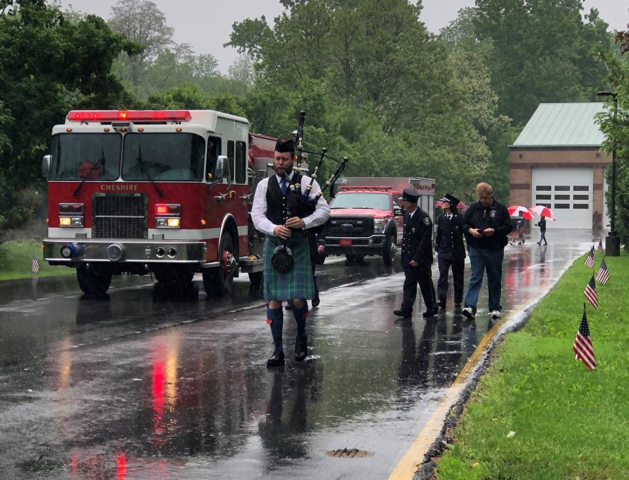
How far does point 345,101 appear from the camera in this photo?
207 feet

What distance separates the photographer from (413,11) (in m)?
69.1

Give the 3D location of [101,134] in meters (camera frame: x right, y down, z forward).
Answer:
(-3.58, -1.76, 17.55)

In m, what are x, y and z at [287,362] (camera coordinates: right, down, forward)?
(-0.27, 1.24, 10.59)

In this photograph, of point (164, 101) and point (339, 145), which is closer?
point (164, 101)

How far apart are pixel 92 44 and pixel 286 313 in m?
11.9

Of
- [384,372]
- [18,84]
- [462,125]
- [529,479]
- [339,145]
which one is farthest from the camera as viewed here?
[462,125]

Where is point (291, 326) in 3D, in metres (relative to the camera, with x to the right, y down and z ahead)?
(-0.30, 1.13, 13.77)

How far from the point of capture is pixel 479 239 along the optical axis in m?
14.8

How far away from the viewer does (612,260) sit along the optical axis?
31.8 metres

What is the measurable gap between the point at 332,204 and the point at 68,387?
73.4 ft

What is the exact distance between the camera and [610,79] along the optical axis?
23938 mm

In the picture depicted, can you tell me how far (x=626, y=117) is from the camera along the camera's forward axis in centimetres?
2336

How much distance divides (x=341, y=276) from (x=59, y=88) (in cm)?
813

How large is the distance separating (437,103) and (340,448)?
64.0 m

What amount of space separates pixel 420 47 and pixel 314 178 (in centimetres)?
6012

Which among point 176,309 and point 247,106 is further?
point 247,106

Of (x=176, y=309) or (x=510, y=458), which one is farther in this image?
(x=176, y=309)

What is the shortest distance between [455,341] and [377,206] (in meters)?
18.4

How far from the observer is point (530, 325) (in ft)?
45.5

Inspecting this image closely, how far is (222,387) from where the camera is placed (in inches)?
360

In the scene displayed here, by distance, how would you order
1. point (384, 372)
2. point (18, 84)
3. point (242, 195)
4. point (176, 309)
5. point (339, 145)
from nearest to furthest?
1. point (384, 372)
2. point (176, 309)
3. point (242, 195)
4. point (18, 84)
5. point (339, 145)

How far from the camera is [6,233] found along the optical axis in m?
32.2
